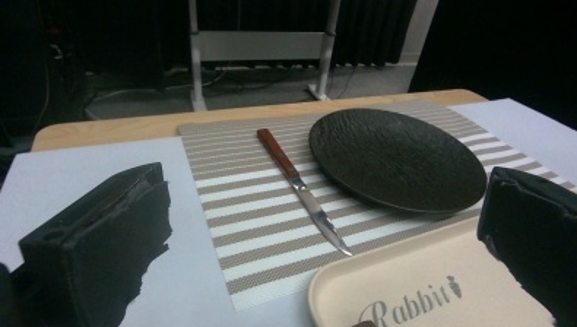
closest between the spot at pixel (288, 98) and the spot at pixel (200, 267) ... the spot at pixel (200, 267)
3D dist the spot at pixel (523, 94) to the spot at pixel (468, 154) ... 0.836 m
the spot at pixel (557, 264) or the spot at pixel (380, 250) in front ... the spot at pixel (557, 264)
depth reading for the spot at pixel (523, 94) ... 1.002 m
the spot at pixel (468, 154) camera distance ... 0.392 m
camera-to-spot at pixel (285, 13) distance ... 2.028 m
est. distance the spot at pixel (557, 264) to the spot at pixel (288, 98) ... 1.970 m
